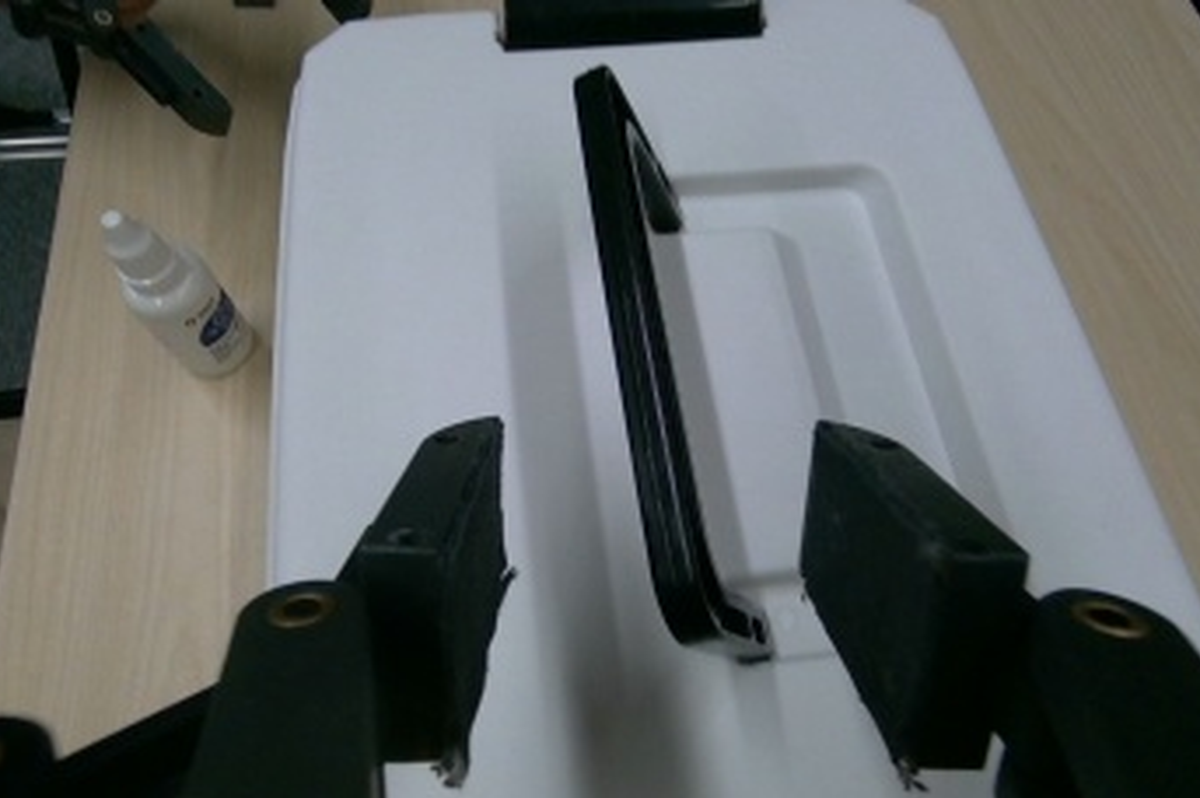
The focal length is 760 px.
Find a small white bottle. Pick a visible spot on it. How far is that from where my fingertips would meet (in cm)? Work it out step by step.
Where the fingertips would meet: at (639, 478), depth ≈ 11.2 cm
Small white bottle: at (176, 295), depth ≈ 26.2 cm
Ahead = object depth - fingertip depth = 26.2 - 11.2 = 15.0 cm
Right of the fingertips ≈ -14.8 cm
Down from the fingertips ≈ -5.2 cm
Straight-line distance = sqrt(ahead^2 + right^2 + down^2) = sqrt(15.0^2 + (-14.8)^2 + (-5.2)^2) = 21.7 cm
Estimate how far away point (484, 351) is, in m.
0.169
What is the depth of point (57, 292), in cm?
32.3
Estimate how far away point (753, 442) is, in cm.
16.0
